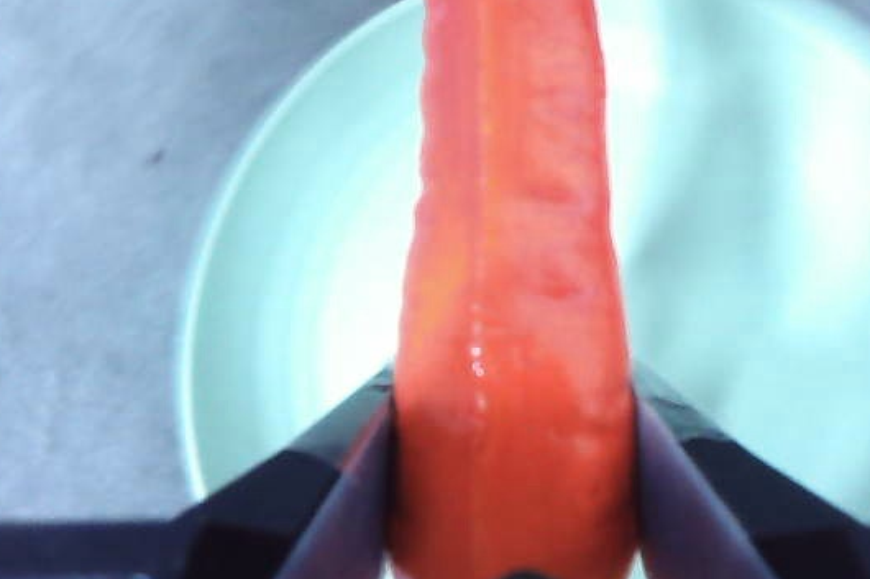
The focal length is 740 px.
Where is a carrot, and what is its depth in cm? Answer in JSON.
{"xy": [512, 391], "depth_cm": 9.7}
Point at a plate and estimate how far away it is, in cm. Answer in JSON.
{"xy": [819, 230], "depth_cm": 18.4}
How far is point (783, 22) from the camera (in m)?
0.180
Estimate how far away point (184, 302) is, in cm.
23.0
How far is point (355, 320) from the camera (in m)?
0.210
